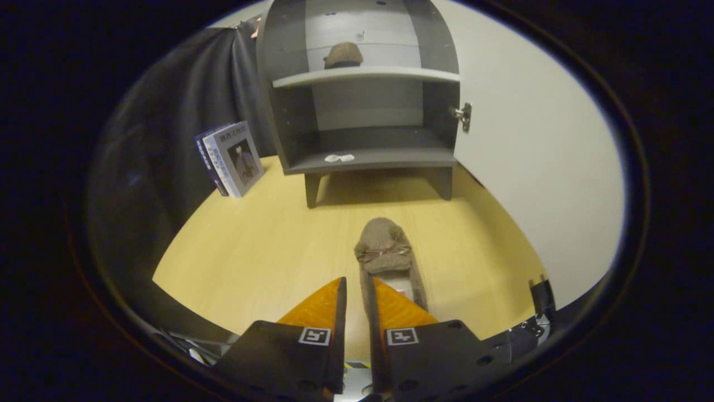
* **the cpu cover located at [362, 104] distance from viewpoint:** not in view
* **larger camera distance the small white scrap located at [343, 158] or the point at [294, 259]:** the small white scrap located at [343, 158]
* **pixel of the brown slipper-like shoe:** [385, 251]
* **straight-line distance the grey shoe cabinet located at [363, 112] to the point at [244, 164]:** 17.5 inches
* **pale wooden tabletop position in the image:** [251, 251]
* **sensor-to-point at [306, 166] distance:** 13.5 inches
